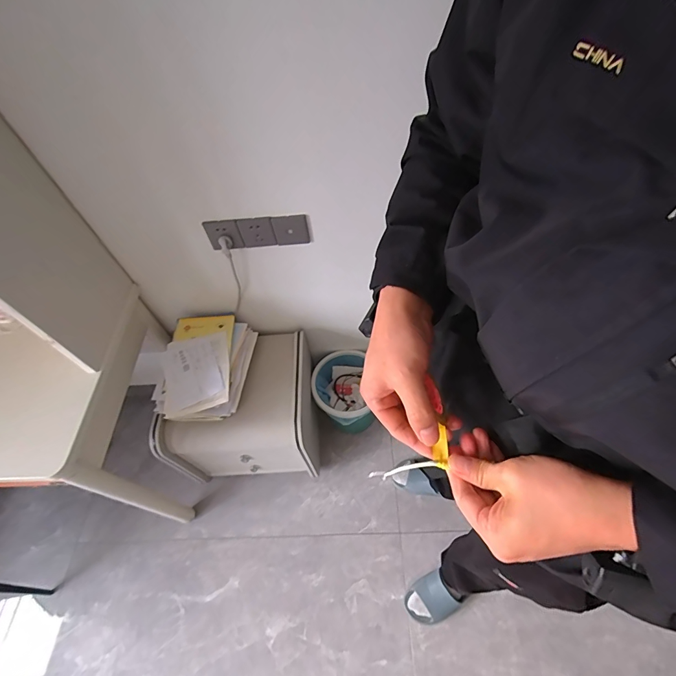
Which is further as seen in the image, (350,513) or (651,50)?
(350,513)

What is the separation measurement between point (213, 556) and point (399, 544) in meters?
0.64

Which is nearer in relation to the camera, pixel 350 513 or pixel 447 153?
pixel 447 153

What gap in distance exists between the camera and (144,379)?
141.5 cm

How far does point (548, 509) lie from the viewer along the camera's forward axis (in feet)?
0.87

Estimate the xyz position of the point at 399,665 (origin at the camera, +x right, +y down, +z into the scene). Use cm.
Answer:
(17.9, 95.8, 108.3)

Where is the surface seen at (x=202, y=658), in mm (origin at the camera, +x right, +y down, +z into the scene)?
(-412, 972, 1124)

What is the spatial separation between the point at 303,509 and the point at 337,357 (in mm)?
558

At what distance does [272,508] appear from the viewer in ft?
4.41

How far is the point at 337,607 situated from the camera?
46.21 inches

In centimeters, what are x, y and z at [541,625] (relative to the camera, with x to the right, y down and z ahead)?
(60.6, 85.5, 110.1)

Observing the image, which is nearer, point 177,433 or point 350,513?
point 177,433

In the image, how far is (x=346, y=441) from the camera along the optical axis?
1.45 meters

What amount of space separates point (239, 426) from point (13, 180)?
2.383 ft

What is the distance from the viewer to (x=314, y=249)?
3.211 ft

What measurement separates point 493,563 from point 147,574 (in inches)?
46.44

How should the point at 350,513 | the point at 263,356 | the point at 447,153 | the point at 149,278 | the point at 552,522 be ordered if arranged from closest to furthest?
the point at 552,522
the point at 447,153
the point at 149,278
the point at 263,356
the point at 350,513

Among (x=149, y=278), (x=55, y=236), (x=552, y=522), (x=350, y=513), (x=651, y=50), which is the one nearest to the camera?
(x=651, y=50)

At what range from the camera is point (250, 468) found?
1.28 meters

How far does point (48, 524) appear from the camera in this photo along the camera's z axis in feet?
4.46

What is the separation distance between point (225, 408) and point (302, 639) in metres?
0.77

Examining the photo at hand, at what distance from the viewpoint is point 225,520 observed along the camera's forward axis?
52.31 inches

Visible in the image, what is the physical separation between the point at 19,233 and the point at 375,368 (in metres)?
0.78
